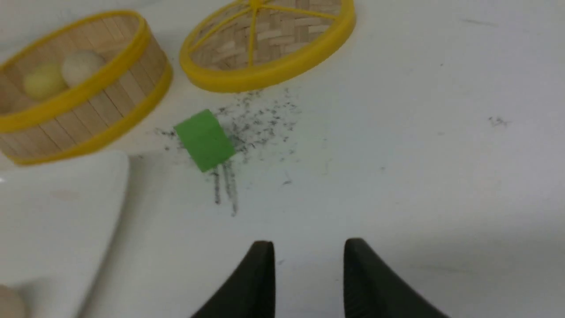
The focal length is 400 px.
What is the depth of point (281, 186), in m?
0.31
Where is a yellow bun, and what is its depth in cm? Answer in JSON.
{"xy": [44, 82], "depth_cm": 47.3}
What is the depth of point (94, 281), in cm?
30.4
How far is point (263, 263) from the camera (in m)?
0.10
